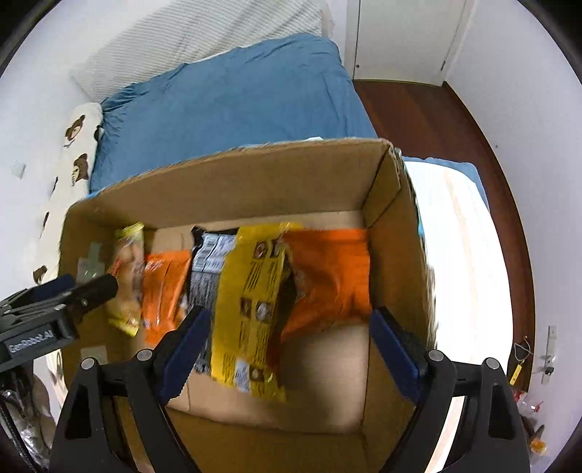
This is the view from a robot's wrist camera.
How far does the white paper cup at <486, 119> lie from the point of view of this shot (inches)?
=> Not in this picture.
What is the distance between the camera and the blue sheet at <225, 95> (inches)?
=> 29.7
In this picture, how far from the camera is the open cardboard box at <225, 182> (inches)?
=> 6.3
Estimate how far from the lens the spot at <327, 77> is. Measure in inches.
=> 27.1
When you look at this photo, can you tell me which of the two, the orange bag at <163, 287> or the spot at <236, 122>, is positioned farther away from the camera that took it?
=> spot at <236, 122>
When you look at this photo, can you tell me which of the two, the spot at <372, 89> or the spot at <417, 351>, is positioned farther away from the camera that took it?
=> spot at <372, 89>
